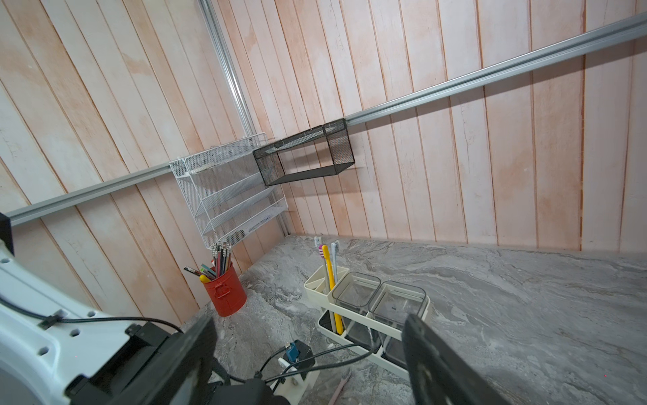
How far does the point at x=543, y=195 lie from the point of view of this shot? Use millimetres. 489mm
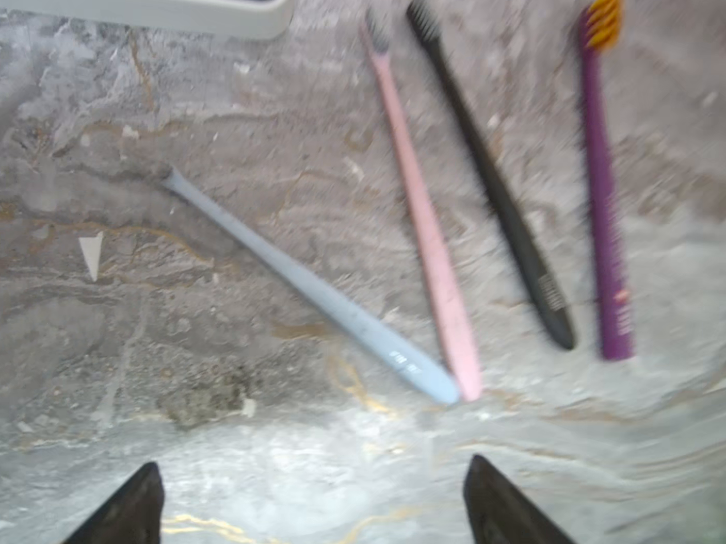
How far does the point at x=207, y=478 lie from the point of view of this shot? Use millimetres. 144mm
